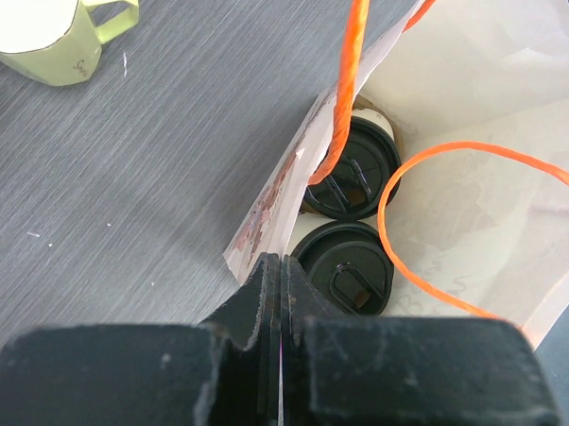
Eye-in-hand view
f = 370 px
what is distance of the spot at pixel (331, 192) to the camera 29.9 cm
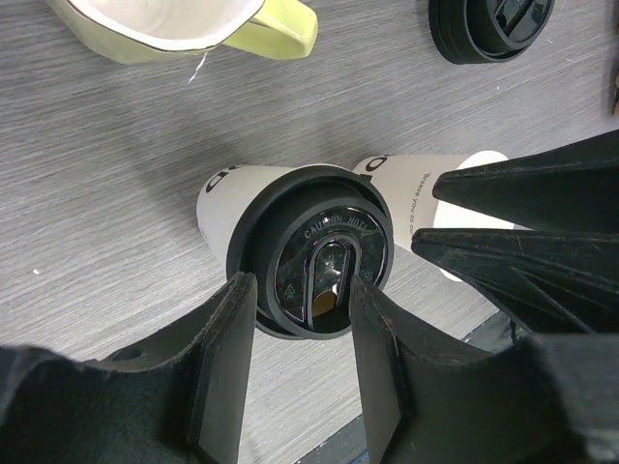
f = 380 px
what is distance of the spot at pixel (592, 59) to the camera 46.9 cm
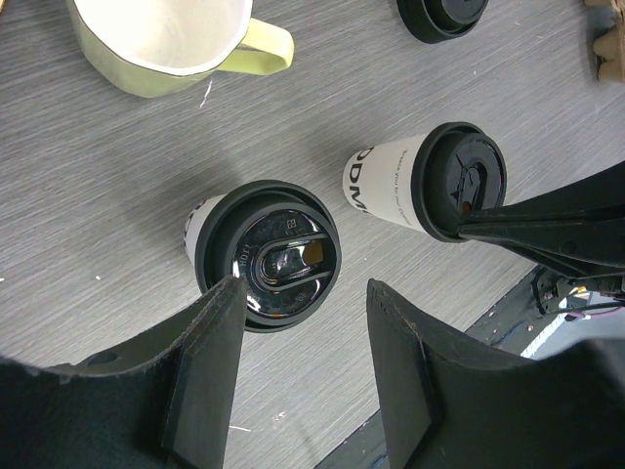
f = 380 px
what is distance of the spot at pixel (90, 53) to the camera 20.7 cm
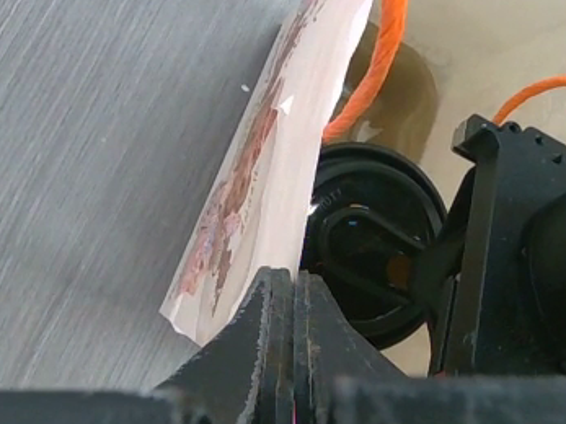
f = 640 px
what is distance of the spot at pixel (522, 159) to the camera 17.1 cm
